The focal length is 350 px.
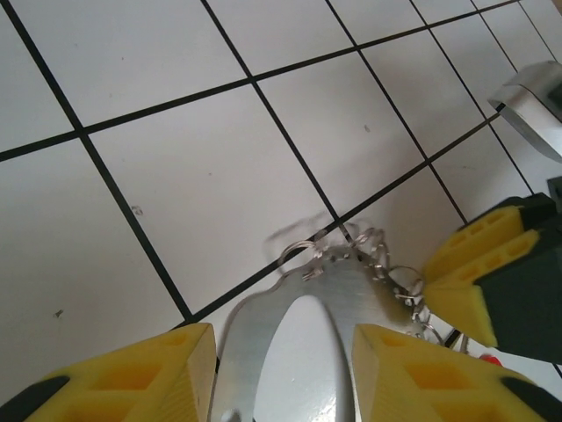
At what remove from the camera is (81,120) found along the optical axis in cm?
16.0

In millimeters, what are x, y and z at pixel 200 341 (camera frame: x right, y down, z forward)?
(-18, 30, 81)

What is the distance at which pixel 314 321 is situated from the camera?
0.594ft

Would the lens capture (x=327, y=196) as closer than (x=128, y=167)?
No

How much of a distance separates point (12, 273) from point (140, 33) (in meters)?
0.135

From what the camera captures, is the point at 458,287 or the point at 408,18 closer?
the point at 458,287

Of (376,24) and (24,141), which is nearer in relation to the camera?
(24,141)

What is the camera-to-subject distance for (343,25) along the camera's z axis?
261 millimetres

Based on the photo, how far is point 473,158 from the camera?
0.282m

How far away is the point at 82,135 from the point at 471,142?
0.282 meters

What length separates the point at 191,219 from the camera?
16.9cm

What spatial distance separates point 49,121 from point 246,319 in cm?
12.8

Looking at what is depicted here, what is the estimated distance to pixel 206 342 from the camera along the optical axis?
0.087 metres

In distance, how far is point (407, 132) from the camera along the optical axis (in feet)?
0.838

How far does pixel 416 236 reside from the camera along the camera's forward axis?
0.753ft

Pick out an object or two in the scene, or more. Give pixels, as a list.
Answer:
- band (381, 250)

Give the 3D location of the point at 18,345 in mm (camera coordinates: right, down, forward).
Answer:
(-97, 49, 128)

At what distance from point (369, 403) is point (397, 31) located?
0.973ft
